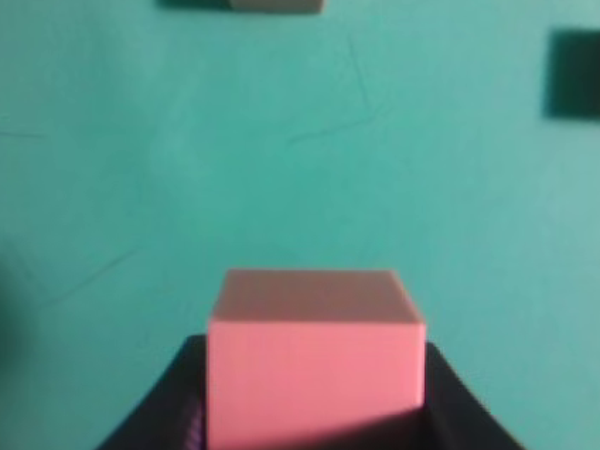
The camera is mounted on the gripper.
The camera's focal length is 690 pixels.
I want to know how far pixel (580, 183) is from the camera. -> Pixel (580, 183) sits about 24.2 centimetres away.
I want to know how far pixel (91, 326) is from the camera. -> Pixel (91, 326) sits about 24.4 centimetres away.
I want to know how far pixel (108, 413) is from the camera. -> Pixel (108, 413) sits about 24.7 centimetres away.
I want to know how far pixel (309, 345) is from the camera. -> Pixel (309, 345) sits about 9.5 centimetres away.
I want to know how far pixel (595, 156) is from the camera. -> Pixel (595, 156) sits about 24.1 centimetres away.
I want to know how far pixel (276, 132) is from the camera. -> Pixel (276, 132) sits about 23.9 centimetres away.
Let me check the distance from pixel (309, 345) to pixel (91, 326). -> I'd say 16.7 centimetres.
Could you estimate how far pixel (405, 348) is from the camera? -> Roughly 9.6 centimetres.
